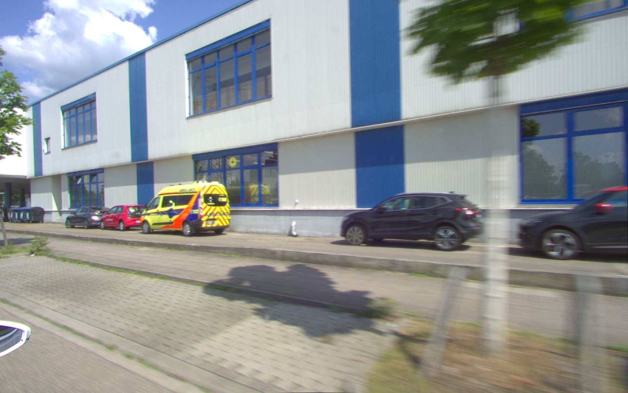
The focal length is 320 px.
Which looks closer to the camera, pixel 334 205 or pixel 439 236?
pixel 439 236

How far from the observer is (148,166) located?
2064 centimetres

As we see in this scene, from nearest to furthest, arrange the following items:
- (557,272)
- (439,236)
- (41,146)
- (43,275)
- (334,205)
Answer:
(557,272)
(43,275)
(439,236)
(334,205)
(41,146)

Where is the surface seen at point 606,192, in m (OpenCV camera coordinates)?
(6.71, -0.22, 7.38)

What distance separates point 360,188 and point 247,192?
7001mm

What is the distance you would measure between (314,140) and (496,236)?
11595 mm

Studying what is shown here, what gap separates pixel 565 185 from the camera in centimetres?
922

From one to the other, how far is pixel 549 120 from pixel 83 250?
56.7ft

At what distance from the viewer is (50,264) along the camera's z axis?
7995 mm

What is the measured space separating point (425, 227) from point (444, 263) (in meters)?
2.10

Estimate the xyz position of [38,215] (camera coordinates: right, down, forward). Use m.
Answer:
(-25.22, 1.17, 29.30)

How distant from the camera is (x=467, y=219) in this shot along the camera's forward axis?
8.54m

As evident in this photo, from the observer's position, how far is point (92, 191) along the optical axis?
82.5 feet

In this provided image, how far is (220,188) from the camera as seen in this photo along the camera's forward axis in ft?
49.9

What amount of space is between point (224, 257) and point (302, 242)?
14.0 feet

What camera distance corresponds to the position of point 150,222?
16.0 meters

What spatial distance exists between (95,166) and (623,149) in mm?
28956

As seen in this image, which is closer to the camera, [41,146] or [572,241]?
[572,241]

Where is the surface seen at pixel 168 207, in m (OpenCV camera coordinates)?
(-6.96, 0.24, 15.29)

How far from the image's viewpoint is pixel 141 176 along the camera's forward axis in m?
21.2

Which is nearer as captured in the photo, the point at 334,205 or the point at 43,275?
the point at 43,275

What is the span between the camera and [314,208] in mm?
13795

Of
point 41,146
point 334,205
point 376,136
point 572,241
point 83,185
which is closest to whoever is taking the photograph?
point 572,241
